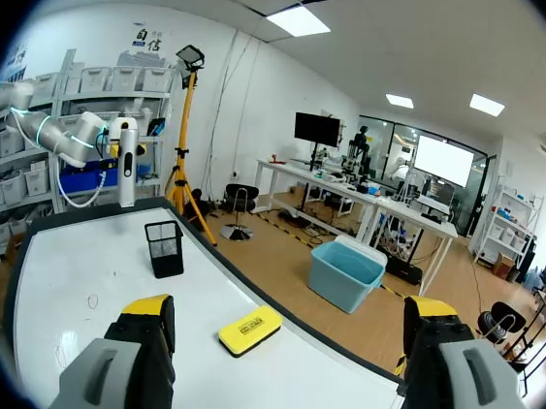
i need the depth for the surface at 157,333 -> Depth: 56 millimeters.
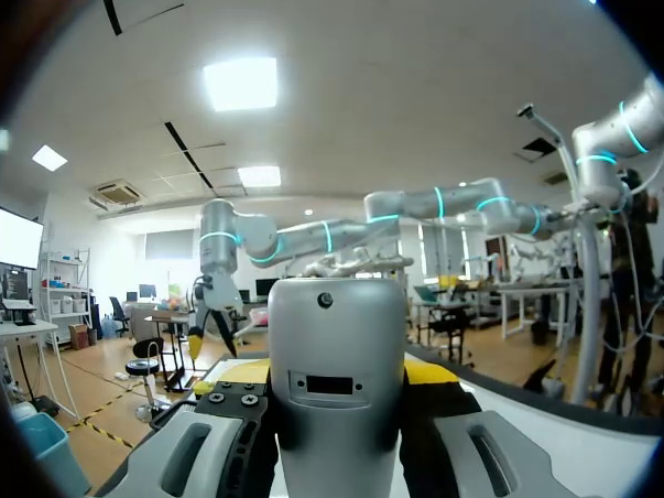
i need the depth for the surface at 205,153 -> Depth: 2444 millimeters.
